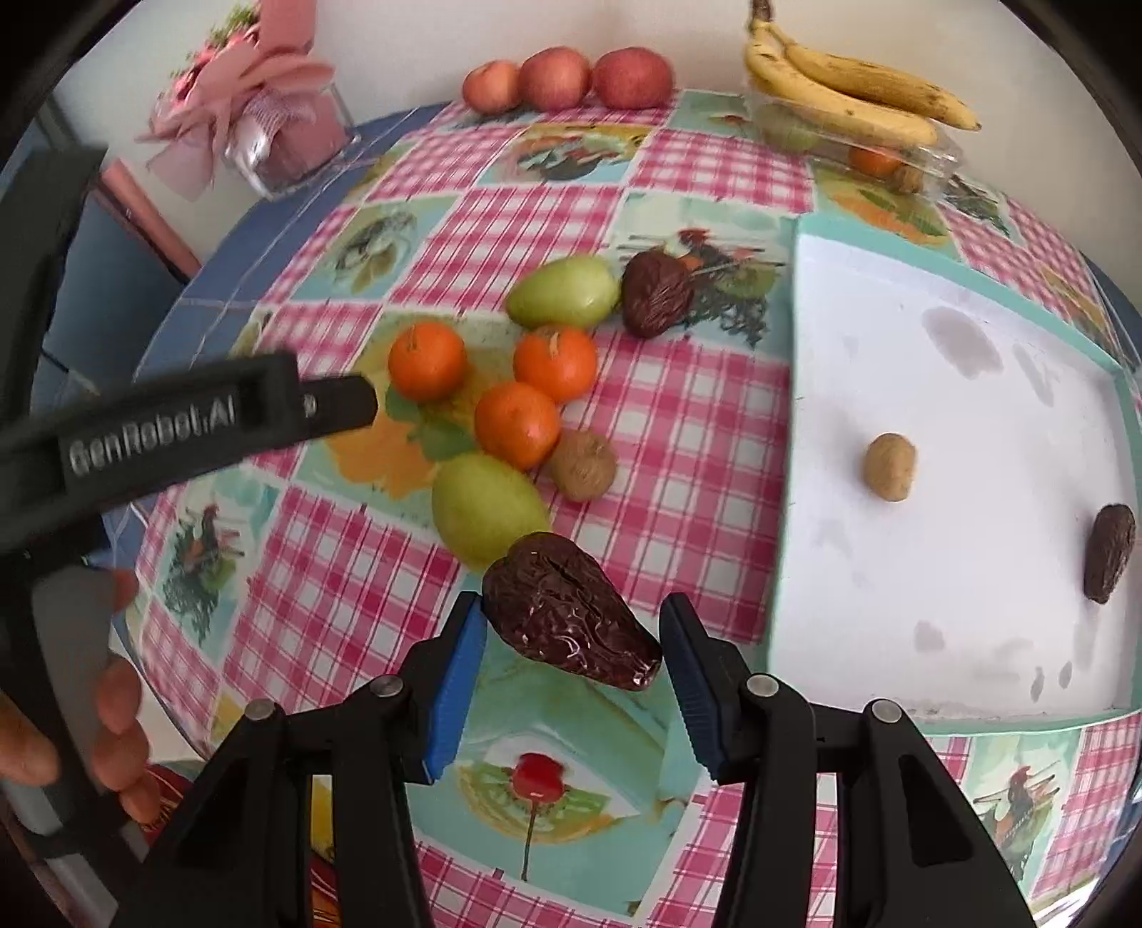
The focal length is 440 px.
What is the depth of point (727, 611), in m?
0.151
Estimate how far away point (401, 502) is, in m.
0.191
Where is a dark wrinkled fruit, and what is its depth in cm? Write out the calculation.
Pixel: (553, 604)
Endpoints: (535, 659), (611, 584)
Apparent span = sqrt((611 - 535)^2 + (659 - 584)^2) = 107 px
True span: about 2.7 cm
Distance = focal length * true span / apparent span = 440 * 2.7 / 107 = 11.1 cm
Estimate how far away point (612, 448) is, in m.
0.165
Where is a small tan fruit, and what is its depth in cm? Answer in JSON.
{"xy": [890, 459], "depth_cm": 13.4}
